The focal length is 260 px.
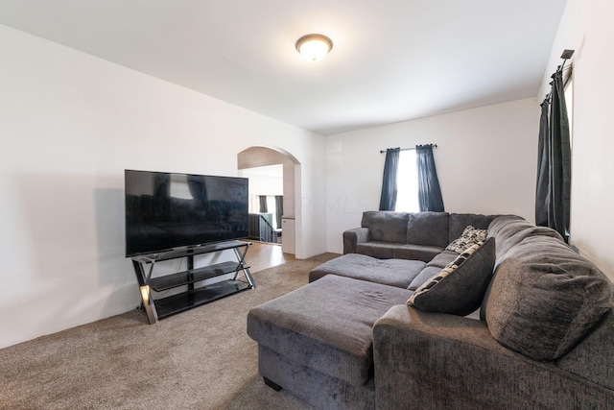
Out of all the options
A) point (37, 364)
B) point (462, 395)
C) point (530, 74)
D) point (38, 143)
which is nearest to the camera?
point (462, 395)

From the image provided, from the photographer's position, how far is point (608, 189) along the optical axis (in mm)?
1174

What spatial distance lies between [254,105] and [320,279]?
2690mm

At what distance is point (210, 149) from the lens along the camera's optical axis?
340 centimetres

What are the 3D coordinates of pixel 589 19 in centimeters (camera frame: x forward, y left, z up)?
(138, -153, 100)

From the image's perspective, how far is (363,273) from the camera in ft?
8.13

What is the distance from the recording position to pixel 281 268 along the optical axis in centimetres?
427

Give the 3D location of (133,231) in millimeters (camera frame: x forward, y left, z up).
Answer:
(2432, 1649, -256)

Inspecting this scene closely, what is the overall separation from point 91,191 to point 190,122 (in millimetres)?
1315

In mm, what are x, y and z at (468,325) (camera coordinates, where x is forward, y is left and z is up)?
(1040, -658, -488)

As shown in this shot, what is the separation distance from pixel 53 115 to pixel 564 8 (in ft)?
13.6

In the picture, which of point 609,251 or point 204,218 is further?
point 204,218

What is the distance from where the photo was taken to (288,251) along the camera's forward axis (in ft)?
18.2

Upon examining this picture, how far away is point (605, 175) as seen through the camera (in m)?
1.21

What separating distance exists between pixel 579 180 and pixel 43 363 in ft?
12.6

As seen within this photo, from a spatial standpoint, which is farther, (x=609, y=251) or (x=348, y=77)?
(x=348, y=77)

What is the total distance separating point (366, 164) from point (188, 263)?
11.6 ft

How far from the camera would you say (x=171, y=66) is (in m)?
2.63

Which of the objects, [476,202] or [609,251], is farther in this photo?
[476,202]

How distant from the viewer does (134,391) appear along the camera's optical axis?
1587 millimetres

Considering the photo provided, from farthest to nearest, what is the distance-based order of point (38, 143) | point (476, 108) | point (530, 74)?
point (476, 108)
point (530, 74)
point (38, 143)

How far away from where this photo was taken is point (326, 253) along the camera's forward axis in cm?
541

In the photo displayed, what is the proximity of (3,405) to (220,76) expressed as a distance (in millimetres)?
3011
